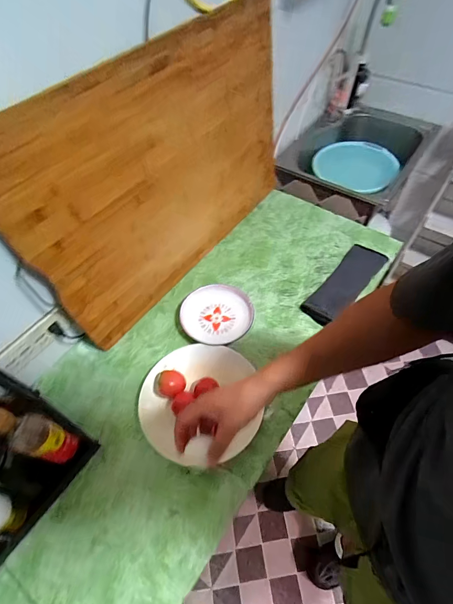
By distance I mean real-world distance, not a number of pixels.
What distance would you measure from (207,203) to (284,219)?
12.01 inches

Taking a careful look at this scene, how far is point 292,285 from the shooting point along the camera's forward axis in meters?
0.905

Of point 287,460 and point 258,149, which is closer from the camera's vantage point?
point 258,149

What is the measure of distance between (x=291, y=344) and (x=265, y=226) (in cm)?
42.8

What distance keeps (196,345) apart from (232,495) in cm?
32.7

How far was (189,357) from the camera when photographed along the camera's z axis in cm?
74.0

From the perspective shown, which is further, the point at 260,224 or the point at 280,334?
the point at 260,224

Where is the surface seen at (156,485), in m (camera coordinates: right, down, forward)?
(-0.140, 0.368, 0.603)

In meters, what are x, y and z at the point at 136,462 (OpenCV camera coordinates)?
(-0.185, 0.331, 0.624)

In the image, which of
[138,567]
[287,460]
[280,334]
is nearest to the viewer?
[138,567]

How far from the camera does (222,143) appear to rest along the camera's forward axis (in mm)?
855

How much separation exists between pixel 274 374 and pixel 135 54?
56.4 cm

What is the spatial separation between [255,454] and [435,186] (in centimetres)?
153.5

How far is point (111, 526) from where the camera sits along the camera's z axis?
1.875 feet

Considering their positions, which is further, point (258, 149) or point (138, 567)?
point (258, 149)

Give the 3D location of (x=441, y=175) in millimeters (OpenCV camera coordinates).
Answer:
(959, -554, 1477)

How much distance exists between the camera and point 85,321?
28.03 inches

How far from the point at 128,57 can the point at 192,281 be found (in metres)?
0.493

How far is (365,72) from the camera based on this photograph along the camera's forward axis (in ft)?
4.502

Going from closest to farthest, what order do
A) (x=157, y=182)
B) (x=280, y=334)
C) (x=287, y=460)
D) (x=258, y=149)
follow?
(x=157, y=182)
(x=280, y=334)
(x=258, y=149)
(x=287, y=460)

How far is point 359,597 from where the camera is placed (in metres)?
0.529

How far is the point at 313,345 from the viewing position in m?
0.402

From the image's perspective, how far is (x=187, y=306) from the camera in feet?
2.718
